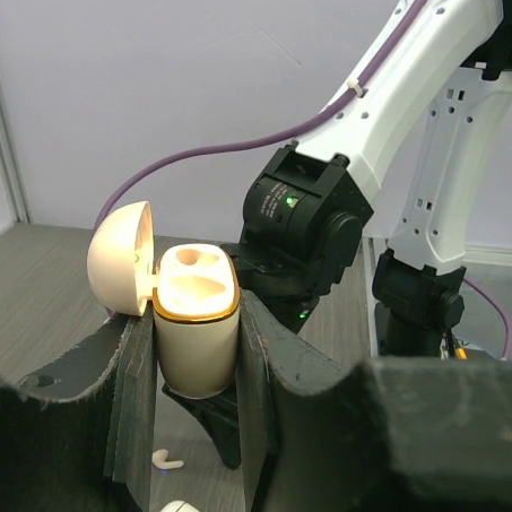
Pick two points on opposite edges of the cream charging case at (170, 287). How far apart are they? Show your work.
Physical span ≈ 5.0 cm
Endpoints: (111, 215), (234, 364)
Apparent span = √((234 − 111)² + (364 − 215)²) = 193 px
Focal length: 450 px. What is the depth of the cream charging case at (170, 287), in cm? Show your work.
Distance = focal length × physical span ÷ apparent span = 450 × 5.0 ÷ 193 = 11.7 cm
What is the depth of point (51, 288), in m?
0.721
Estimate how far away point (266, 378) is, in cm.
7.7
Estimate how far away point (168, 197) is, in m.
0.868
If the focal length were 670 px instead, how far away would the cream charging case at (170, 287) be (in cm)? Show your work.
Distance = focal length × physical span ÷ apparent span = 670 × 5.0 ÷ 193 = 17.4 cm
